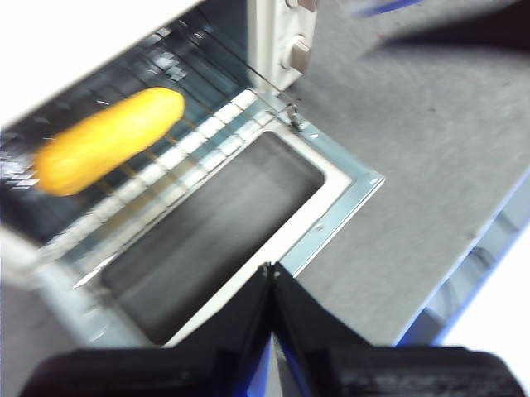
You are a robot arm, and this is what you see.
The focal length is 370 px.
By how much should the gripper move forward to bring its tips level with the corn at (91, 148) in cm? 17.7
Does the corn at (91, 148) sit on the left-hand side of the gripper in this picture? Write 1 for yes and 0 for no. 1
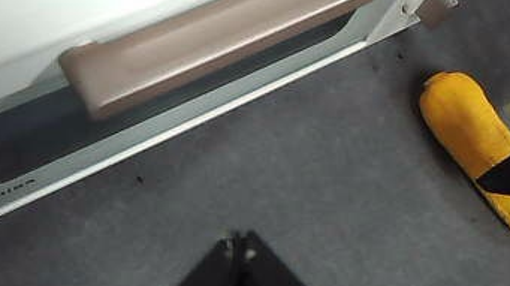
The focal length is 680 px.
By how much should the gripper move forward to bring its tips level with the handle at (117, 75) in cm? 13.6
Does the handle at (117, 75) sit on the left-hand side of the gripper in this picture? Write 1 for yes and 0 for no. 1
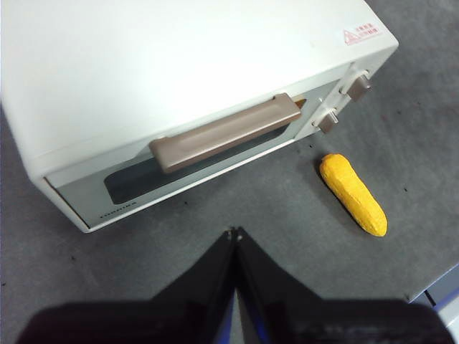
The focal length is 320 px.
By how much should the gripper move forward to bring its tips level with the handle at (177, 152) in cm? 14.0
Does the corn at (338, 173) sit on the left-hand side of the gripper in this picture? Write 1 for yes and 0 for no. 0
